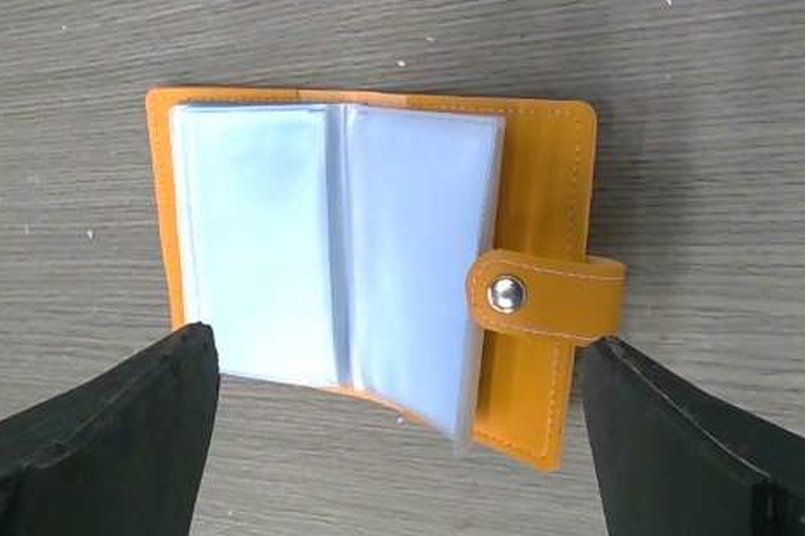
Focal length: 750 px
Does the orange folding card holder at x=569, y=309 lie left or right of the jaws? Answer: right
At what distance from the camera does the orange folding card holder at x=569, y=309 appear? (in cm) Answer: 18.9
